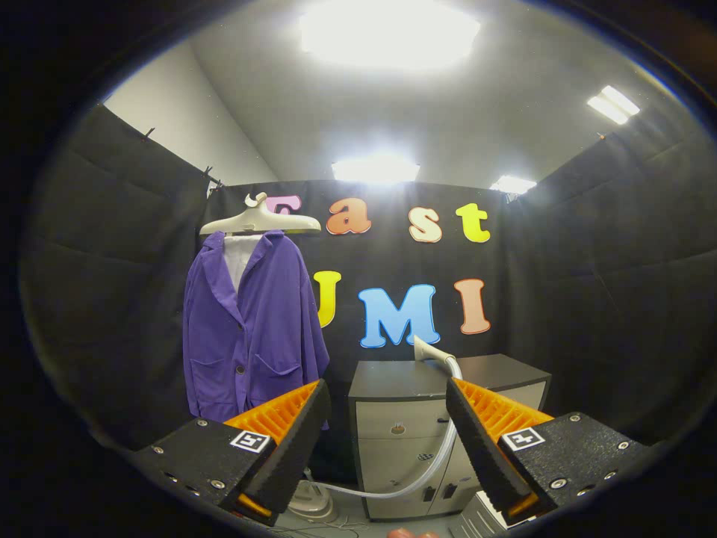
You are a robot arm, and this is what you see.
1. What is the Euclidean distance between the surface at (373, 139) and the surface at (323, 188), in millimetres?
Roughly 1916 millimetres in a straight line.
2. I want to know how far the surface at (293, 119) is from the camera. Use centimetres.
Estimated at 214.2 centimetres.
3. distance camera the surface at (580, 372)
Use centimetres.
It's roughly 55.6 centimetres from the lens.
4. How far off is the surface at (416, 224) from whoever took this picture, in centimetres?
I'd estimate 121.7 centimetres.
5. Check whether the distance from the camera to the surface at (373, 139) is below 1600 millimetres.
No.
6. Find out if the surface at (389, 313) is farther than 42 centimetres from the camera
Yes.
